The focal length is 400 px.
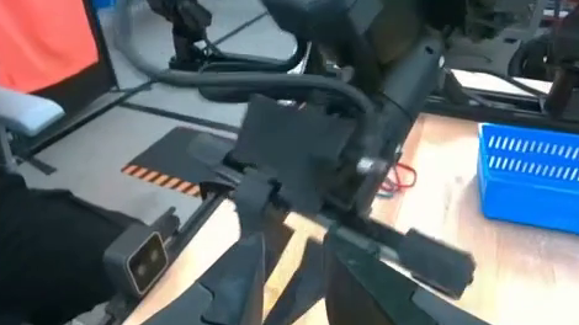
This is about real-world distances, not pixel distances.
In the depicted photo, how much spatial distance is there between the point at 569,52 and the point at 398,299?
56.2 cm

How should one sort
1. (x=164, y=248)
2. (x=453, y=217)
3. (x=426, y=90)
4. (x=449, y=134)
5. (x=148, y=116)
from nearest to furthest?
(x=426, y=90), (x=164, y=248), (x=453, y=217), (x=449, y=134), (x=148, y=116)

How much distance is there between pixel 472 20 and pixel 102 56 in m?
2.62

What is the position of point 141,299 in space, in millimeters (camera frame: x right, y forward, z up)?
(-128, 330, -119)

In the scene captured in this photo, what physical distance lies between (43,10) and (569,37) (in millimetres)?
2237

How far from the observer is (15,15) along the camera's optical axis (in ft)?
5.91

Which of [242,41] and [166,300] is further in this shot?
[242,41]

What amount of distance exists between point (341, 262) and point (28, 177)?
85.53 inches

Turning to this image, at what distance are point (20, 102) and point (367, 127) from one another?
0.80 m

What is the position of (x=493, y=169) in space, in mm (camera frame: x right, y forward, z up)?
(240, 490, -9)

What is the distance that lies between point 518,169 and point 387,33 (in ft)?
1.20

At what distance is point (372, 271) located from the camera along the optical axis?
0.269 ft

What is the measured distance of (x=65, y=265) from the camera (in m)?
0.67

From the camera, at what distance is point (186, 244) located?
388mm

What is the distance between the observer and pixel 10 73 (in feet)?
5.98

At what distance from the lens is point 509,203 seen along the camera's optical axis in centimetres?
40.4

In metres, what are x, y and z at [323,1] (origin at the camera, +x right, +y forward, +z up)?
(0.014, 0.176, 0.069)

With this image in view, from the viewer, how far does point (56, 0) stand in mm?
2022

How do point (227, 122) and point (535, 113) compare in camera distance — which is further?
point (227, 122)

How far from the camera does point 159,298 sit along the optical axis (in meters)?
0.34

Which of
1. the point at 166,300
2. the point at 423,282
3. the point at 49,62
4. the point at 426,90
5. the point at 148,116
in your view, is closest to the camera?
the point at 423,282

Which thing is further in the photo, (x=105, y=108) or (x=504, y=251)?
(x=105, y=108)

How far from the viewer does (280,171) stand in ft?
0.61
